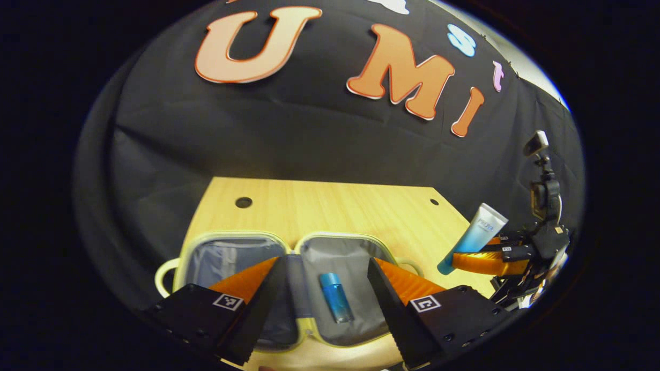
- camera depth of pixel 328,227 (metres): 0.526
- camera depth of pixel 372,252 (metres): 0.421
- pixel 197,262 range from camera (metres): 0.256
